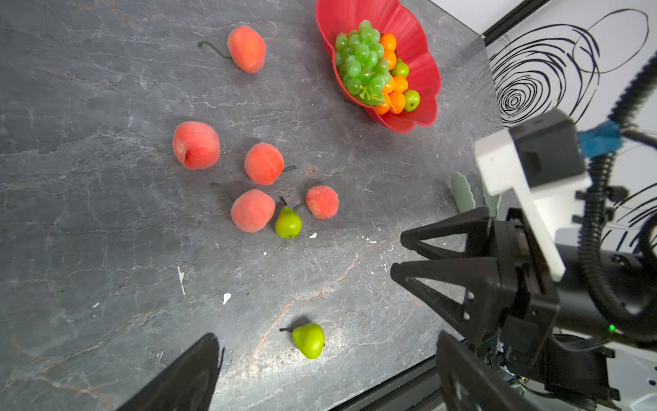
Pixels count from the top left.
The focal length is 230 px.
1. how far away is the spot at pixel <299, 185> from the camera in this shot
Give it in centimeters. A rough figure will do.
30
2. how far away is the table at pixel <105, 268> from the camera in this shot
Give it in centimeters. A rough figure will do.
20
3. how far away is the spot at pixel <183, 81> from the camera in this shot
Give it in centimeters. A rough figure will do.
26
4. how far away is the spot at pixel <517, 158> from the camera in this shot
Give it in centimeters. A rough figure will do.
13
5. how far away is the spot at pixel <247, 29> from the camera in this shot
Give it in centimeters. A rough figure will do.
26
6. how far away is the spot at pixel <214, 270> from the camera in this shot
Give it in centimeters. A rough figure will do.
24
